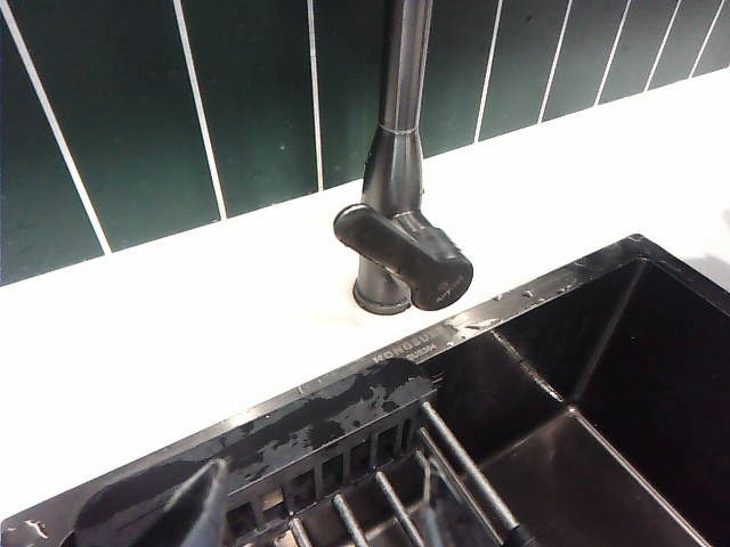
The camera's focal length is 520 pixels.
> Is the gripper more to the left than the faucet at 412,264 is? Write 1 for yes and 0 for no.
1
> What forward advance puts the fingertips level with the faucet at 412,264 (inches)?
7.1
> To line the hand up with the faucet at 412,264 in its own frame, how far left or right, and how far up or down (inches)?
right 1.1 / down 2.0
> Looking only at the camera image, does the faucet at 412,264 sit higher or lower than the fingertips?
higher
